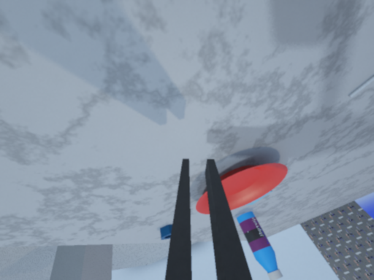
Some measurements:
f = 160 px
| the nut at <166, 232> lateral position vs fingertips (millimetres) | 47 to the left |
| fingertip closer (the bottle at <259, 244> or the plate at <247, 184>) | plate |
